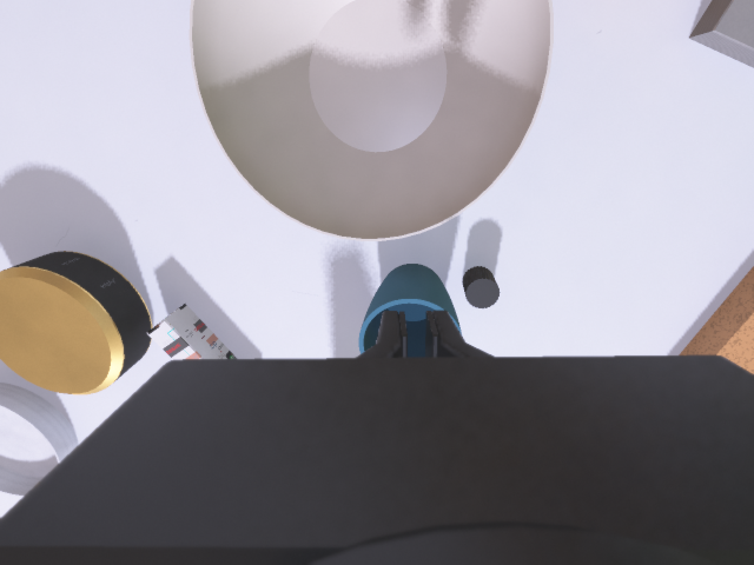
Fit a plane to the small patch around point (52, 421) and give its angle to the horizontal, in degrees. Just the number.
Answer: 80
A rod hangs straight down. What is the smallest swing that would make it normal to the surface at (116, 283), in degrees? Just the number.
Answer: 90
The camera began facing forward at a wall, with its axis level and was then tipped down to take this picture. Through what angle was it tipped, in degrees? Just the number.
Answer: 66
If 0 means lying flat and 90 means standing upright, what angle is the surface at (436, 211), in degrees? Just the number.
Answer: 68
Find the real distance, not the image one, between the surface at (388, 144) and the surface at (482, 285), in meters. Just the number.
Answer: 0.08
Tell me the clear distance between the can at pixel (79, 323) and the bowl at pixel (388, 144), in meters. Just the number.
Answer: 0.12
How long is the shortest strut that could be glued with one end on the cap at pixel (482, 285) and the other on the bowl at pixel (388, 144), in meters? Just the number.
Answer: 0.05
